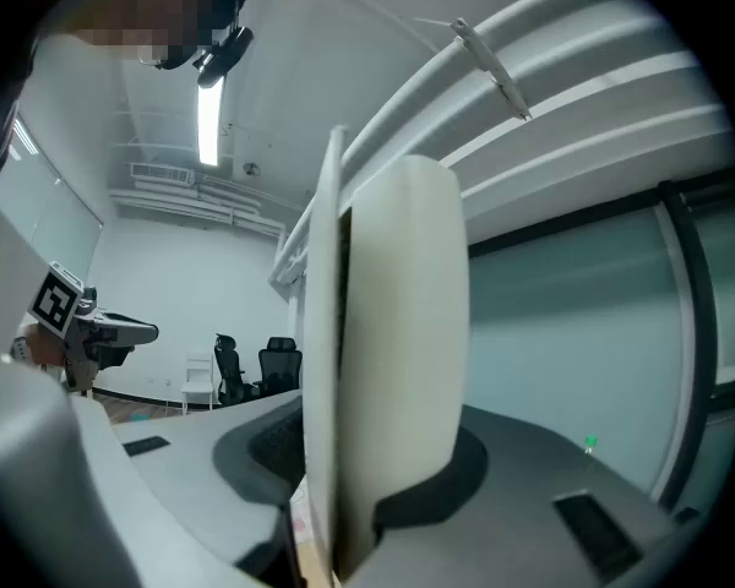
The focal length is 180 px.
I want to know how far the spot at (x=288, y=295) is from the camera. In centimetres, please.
279.4 cm
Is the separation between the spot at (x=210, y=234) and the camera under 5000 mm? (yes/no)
yes
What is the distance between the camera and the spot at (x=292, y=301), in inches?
94.9 in
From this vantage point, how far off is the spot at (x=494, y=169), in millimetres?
686 mm
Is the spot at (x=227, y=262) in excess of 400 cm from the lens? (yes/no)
no
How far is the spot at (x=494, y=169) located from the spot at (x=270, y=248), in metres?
2.970 m
